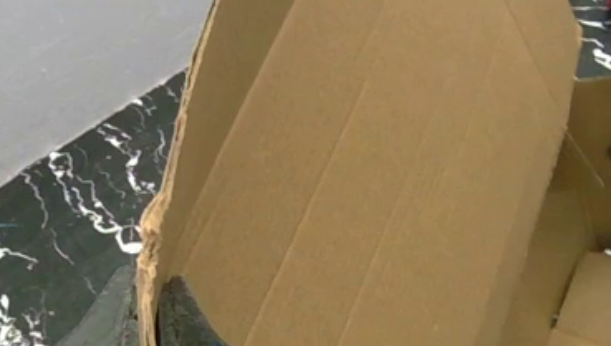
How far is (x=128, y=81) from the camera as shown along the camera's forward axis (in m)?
0.737

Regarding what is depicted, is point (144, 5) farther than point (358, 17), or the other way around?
point (144, 5)

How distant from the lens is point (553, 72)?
359 millimetres

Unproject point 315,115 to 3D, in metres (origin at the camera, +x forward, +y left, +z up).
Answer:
(0.191, -0.002, 0.015)

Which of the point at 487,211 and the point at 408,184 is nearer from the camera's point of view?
the point at 408,184

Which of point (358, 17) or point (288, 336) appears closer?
point (288, 336)

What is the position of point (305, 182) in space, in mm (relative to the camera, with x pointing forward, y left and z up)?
(186, 1, -3)

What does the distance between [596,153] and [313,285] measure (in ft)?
1.052

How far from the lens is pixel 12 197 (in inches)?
27.06

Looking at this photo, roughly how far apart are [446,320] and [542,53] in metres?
0.145

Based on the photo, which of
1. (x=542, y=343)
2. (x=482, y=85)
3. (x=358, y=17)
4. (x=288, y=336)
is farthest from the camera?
(x=542, y=343)

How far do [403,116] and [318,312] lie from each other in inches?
2.98

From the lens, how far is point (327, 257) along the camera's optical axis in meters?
0.193

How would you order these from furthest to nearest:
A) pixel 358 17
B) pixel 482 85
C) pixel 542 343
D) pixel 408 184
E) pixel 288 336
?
pixel 542 343 → pixel 482 85 → pixel 408 184 → pixel 358 17 → pixel 288 336

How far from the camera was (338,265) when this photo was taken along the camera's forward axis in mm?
199

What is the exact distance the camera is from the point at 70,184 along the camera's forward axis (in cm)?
68.5

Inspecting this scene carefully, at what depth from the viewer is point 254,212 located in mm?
165

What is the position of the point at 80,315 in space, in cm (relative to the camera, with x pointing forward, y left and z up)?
(58.3, 19.1, -12.1)

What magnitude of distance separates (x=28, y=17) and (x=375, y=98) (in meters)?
0.510

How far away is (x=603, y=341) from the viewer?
50.1 cm

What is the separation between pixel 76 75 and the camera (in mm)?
695

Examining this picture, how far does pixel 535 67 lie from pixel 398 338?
16.4cm

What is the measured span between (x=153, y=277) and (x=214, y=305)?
2.7 centimetres
